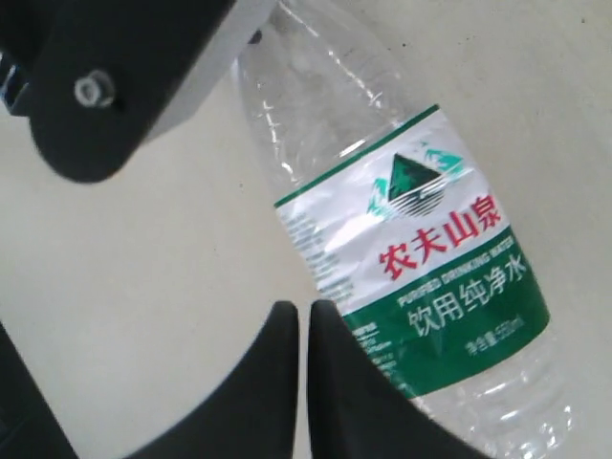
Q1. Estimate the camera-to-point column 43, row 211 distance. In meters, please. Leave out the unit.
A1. 0.295

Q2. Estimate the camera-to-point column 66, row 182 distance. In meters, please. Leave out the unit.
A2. 0.286

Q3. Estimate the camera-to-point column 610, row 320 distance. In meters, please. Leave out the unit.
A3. 0.197

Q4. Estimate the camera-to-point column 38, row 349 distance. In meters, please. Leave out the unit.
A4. 0.312

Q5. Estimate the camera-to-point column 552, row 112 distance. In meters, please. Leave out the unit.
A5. 0.194

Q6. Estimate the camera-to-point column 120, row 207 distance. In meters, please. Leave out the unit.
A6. 0.275

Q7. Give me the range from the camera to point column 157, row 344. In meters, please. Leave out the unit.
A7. 0.279

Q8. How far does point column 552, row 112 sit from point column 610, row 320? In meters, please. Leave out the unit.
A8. 0.089

